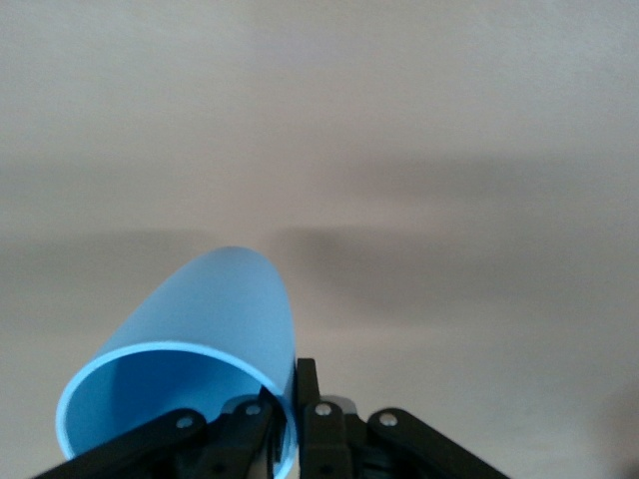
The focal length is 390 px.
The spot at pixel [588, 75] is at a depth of 0.28 metres.
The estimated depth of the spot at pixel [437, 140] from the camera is 0.29 metres.
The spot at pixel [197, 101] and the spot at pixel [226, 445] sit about 0.25 metres from each other.
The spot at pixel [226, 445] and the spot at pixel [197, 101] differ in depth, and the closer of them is the spot at pixel [226, 445].
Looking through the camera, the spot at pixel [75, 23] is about 0.26 metres away.
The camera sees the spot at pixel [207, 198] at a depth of 0.30 metres.
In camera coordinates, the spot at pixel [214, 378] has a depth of 0.19 metres.
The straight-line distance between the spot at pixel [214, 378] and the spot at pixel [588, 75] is 0.32 metres.
